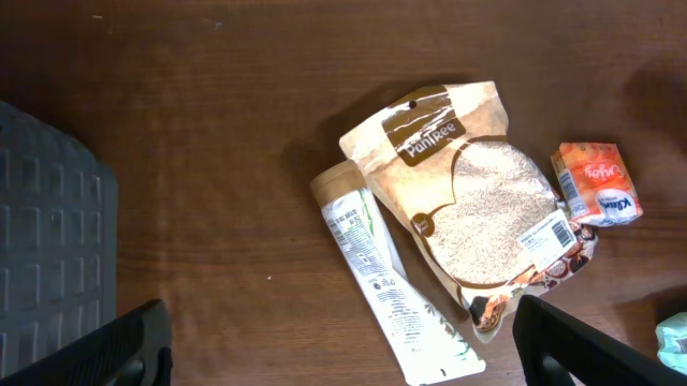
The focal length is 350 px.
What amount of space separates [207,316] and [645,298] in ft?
1.398

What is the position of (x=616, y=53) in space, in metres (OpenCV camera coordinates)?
(0.288, -0.150, 0.364)

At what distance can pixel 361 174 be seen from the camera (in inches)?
12.08

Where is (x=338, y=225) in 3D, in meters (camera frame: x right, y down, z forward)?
(-0.004, 0.027, 0.299)

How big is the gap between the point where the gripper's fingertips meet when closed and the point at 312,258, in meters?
0.249

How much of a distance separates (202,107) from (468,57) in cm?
28.2

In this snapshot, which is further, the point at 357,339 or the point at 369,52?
the point at 369,52

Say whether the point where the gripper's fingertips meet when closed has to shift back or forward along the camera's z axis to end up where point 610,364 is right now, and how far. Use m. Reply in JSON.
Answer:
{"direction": "back", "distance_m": 0.031}

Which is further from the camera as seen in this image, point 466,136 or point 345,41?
point 345,41

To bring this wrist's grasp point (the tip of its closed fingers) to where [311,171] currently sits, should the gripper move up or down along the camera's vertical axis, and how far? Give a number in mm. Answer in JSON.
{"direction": "up", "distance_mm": 57}

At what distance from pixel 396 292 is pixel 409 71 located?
0.223m

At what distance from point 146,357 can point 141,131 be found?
13.03 inches

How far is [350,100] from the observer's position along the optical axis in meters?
0.358

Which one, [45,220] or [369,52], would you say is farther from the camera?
[369,52]

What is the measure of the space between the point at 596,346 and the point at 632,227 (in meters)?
0.366

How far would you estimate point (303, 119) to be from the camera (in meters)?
0.356

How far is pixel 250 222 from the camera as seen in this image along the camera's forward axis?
0.344m

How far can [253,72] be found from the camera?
0.361 m

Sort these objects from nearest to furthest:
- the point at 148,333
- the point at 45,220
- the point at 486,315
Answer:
the point at 148,333 → the point at 45,220 → the point at 486,315

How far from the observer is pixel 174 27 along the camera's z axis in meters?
0.367

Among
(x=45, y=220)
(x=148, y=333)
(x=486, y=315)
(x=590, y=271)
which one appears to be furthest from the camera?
(x=590, y=271)

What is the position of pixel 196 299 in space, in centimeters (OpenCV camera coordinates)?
(-14.2, 10.2, 33.6)

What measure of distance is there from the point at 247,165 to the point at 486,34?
0.936ft

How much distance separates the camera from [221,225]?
344mm

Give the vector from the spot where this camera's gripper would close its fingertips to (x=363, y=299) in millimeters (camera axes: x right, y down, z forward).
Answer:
(20, 68, 241)

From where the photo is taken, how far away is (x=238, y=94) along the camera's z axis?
359 millimetres

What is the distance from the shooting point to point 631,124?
35.6 centimetres
